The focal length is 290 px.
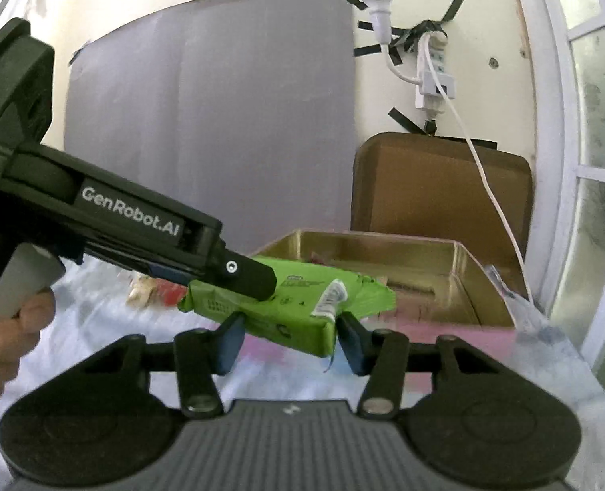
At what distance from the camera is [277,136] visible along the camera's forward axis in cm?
54.0

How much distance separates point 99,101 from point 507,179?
37.39 inches

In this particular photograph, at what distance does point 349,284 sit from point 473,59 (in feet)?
1.89

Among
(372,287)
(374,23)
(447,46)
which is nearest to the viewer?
(372,287)

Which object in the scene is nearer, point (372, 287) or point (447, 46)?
point (372, 287)

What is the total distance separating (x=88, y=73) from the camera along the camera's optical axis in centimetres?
55.9

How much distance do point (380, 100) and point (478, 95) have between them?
206 millimetres

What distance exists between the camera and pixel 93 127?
0.60 meters

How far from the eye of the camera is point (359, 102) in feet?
1.66

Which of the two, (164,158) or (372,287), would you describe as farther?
(164,158)

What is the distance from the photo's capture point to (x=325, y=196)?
1.821 feet

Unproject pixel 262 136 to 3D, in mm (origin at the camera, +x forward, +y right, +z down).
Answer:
(544, -75, -208)

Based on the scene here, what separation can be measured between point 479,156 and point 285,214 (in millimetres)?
393

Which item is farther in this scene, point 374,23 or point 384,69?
point 384,69

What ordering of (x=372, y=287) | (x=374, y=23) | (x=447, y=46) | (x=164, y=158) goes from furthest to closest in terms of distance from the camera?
(x=164, y=158) → (x=447, y=46) → (x=374, y=23) → (x=372, y=287)

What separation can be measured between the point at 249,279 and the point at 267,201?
17.96 inches

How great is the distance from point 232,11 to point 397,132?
42.6cm

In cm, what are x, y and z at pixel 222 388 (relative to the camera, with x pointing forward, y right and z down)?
(23.8, -7.0, 12.7)

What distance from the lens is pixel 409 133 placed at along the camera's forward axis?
1.644ft

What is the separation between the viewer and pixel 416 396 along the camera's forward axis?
0.759 ft

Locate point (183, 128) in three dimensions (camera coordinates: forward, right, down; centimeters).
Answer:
(56.3, -24.9, -24.8)

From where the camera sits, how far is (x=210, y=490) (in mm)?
34

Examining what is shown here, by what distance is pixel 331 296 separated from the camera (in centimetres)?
13.9
